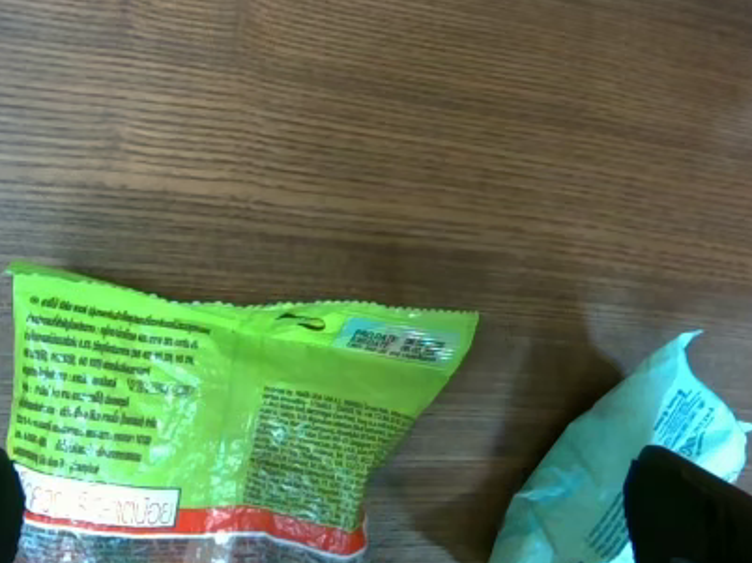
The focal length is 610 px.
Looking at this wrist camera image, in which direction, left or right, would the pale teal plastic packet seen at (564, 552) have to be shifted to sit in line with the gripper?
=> left
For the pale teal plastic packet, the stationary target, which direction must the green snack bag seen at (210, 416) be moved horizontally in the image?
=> right
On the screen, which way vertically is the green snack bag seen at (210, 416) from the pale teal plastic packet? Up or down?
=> up
